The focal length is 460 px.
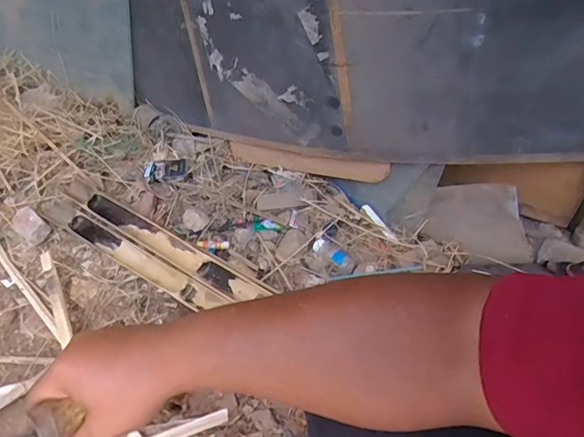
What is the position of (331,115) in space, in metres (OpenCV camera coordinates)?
(0.082, -0.213, 0.947)

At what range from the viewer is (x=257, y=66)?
100.0cm

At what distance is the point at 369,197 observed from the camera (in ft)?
3.414

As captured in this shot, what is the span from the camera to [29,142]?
4.257 feet

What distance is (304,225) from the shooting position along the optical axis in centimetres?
105.0

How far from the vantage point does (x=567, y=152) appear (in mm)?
866

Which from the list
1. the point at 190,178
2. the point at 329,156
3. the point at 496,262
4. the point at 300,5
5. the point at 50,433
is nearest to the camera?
the point at 50,433

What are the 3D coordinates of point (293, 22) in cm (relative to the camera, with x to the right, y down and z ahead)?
(0.2, -37.4, 87.1)

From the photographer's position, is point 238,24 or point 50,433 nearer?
point 50,433

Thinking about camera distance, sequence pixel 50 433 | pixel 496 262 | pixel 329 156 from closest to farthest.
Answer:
pixel 50 433 < pixel 496 262 < pixel 329 156

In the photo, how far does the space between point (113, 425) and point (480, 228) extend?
2.632 ft

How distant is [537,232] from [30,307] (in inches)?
45.27

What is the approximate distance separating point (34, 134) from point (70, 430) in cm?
118.4

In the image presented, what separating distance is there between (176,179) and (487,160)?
0.729 meters

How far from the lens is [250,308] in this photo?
1.114ft

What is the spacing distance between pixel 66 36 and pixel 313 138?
88.5 cm

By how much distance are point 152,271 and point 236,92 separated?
0.461 m

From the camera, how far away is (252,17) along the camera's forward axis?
3.068 ft

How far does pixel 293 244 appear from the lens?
1019 mm

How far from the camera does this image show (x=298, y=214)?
1044mm

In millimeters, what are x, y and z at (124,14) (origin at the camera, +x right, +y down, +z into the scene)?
(-445, -542, 1212)

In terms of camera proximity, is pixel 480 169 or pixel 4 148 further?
pixel 4 148

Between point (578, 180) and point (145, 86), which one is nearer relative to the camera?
point (578, 180)
